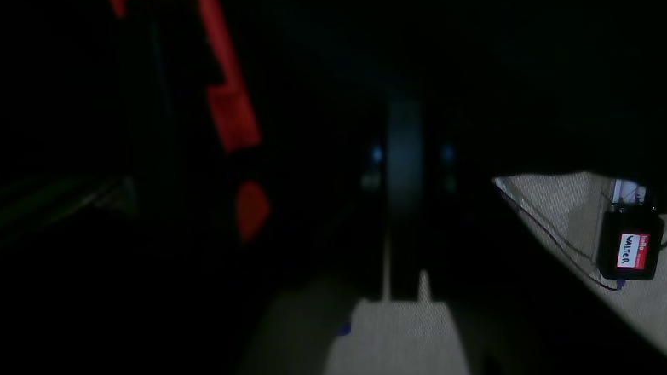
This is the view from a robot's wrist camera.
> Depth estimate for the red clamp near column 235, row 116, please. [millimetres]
The red clamp near column 235, row 116 has a depth from the camera of 150 mm.
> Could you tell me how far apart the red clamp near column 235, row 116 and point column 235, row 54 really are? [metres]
Between the red clamp near column 235, row 116 and point column 235, row 54, the distance is 0.019 m.
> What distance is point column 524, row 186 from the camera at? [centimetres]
From where the picture was taken, point column 524, row 186 is about 90.5 cm away.
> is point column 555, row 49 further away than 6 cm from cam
yes
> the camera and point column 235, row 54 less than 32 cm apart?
yes
